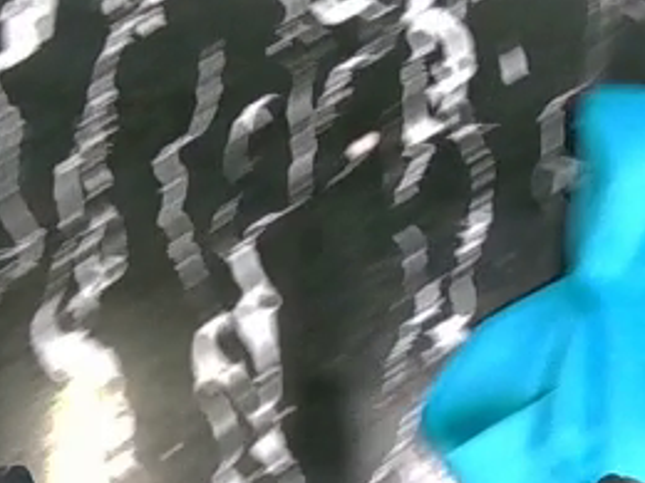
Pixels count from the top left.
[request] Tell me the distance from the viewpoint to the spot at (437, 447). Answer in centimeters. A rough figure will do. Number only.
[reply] 32
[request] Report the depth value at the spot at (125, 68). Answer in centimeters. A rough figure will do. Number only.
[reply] 34
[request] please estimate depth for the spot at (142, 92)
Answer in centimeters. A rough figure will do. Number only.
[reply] 34
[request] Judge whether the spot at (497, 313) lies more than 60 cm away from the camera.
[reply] No
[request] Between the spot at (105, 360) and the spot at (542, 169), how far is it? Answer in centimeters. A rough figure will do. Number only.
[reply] 16
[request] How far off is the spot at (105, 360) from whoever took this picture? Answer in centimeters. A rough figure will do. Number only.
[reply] 33
